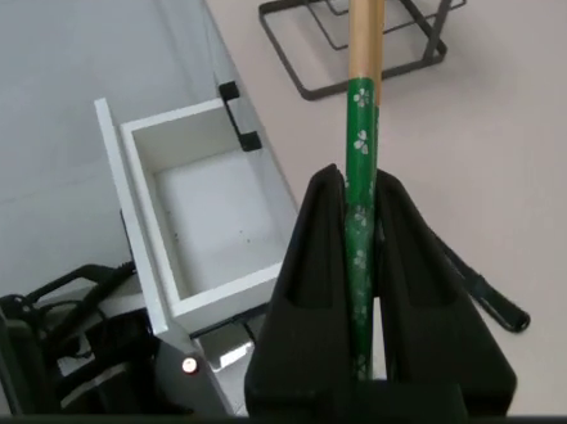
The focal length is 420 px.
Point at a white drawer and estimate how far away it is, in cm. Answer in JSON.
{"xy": [208, 210], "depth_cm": 73.5}
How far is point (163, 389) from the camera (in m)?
0.750
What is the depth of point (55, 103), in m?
1.243
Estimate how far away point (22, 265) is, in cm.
104.1
